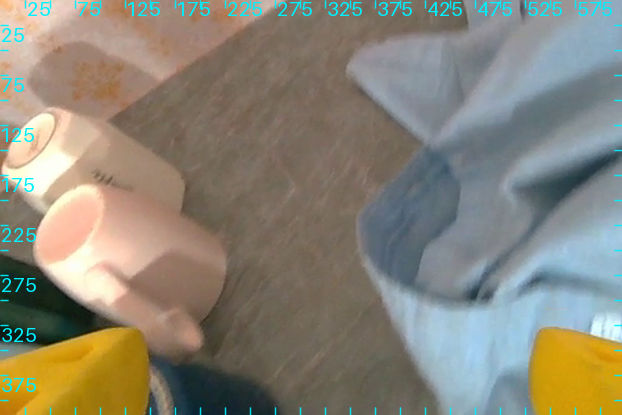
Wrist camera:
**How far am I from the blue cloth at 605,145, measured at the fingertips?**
14.7 centimeters

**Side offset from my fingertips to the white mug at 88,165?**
Left 16.9 centimeters

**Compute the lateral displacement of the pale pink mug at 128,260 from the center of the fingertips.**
Left 12.1 centimeters

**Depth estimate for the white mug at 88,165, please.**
35.7 centimeters

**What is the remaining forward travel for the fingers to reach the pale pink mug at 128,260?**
17.9 centimeters

